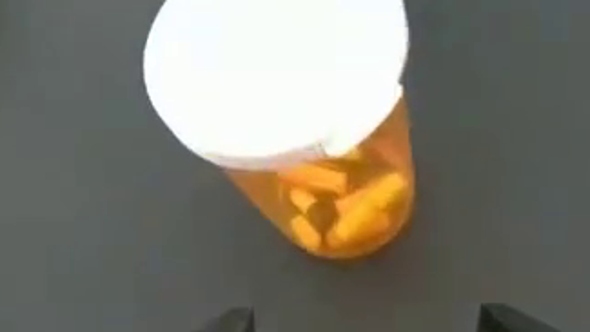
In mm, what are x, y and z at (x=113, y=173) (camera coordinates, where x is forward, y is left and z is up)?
(183, 56, -3)

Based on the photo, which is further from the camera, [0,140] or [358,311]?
[0,140]

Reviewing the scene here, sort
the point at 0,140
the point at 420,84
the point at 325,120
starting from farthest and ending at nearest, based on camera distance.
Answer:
the point at 0,140 → the point at 420,84 → the point at 325,120

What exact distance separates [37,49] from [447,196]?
154mm

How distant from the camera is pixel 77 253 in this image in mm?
174

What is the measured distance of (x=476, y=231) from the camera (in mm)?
145

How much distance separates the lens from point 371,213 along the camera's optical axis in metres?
0.128

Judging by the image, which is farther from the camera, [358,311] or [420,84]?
[420,84]

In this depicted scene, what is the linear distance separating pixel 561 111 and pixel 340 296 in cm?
7.5

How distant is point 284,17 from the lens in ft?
0.346

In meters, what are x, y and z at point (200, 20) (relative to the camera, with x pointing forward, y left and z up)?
(0.109, 0.017, 0.026)

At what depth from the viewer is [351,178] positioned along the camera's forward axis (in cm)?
11.0

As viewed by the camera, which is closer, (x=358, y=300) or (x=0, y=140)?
(x=358, y=300)

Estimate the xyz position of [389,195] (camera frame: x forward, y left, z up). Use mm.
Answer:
(128, -21, -7)

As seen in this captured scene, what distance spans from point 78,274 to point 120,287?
0.049 ft

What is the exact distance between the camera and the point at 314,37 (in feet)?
0.334

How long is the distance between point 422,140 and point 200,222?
0.066m

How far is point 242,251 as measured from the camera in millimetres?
160

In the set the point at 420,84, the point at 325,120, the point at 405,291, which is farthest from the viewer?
the point at 420,84

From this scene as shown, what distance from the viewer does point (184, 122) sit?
10.0 centimetres

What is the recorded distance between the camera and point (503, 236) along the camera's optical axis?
142 mm

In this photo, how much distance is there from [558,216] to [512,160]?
0.018 m

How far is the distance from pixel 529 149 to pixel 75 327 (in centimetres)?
13.2
